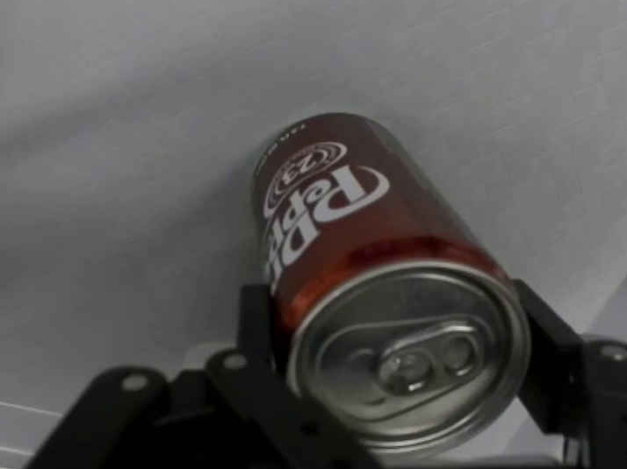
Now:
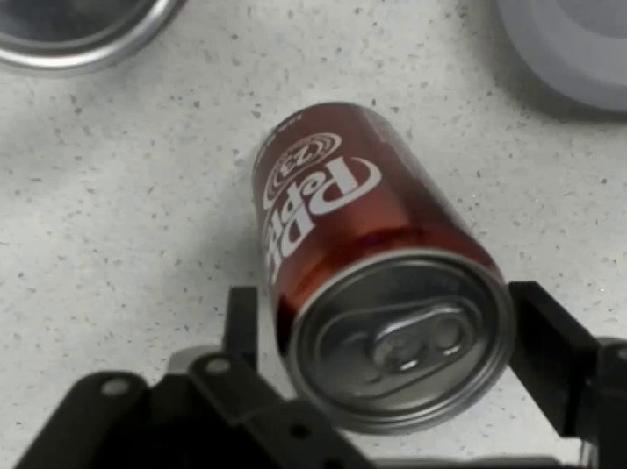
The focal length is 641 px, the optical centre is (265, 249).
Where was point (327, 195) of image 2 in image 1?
moved
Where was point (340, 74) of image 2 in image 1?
out of view
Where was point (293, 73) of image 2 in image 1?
out of view
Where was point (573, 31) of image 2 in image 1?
out of view
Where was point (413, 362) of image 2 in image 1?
moved
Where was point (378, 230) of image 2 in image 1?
moved
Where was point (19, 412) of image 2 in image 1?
out of view
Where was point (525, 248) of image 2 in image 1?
out of view
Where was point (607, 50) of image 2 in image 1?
out of view
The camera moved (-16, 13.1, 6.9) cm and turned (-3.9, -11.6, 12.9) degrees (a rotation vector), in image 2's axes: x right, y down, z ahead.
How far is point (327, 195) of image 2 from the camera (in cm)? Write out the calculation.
In image 1: it moved, so can't triangulate
Depth by eye: about 16.3 cm
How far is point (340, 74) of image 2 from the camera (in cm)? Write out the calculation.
In image 1: out of view, so can't triangulate
Depth by eye: about 22.0 cm
